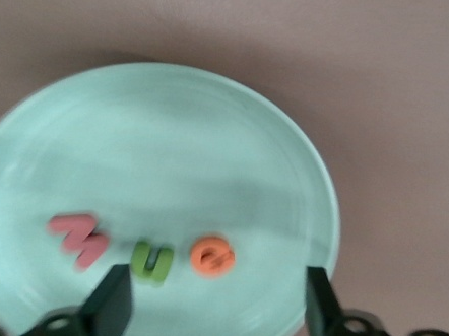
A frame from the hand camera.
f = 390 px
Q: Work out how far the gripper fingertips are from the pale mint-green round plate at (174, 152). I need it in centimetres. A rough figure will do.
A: The Euclidean distance from the gripper fingertips to the pale mint-green round plate at (174, 152) is 8 cm.
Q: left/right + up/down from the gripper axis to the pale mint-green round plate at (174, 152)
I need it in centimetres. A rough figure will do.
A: Aligning the claw with the pale mint-green round plate at (174, 152) in the end effector's frame takes 3 cm to the left and 5 cm up.
